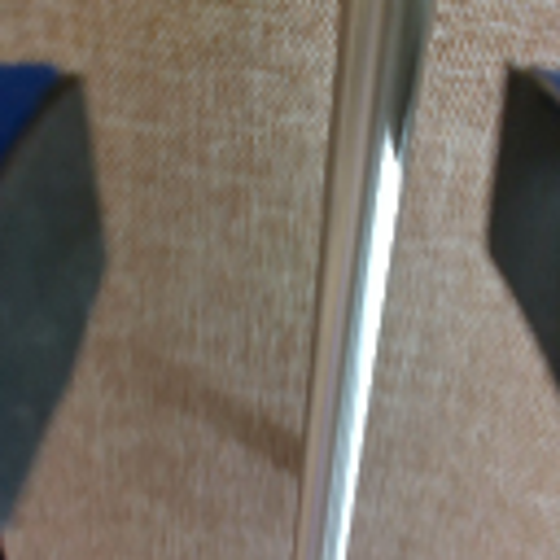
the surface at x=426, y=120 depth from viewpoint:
0.227 m
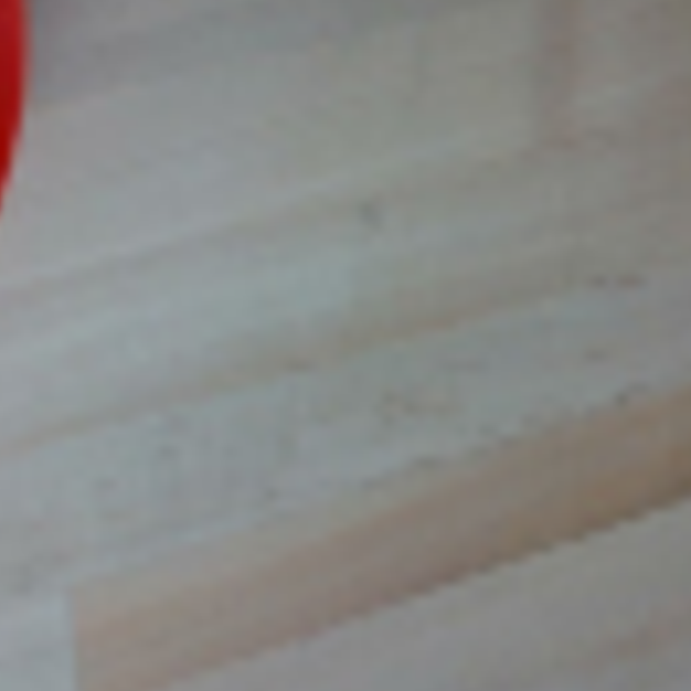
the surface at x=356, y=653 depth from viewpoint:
0.444 m
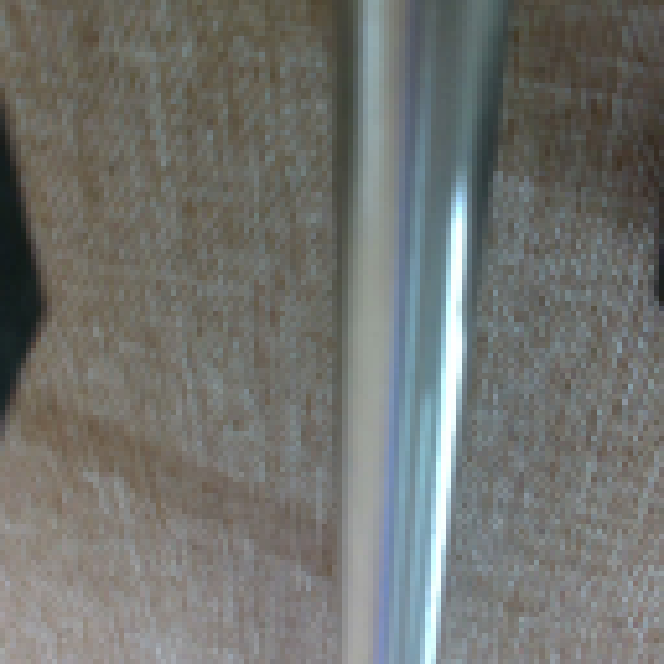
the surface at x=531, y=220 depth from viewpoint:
0.070 m
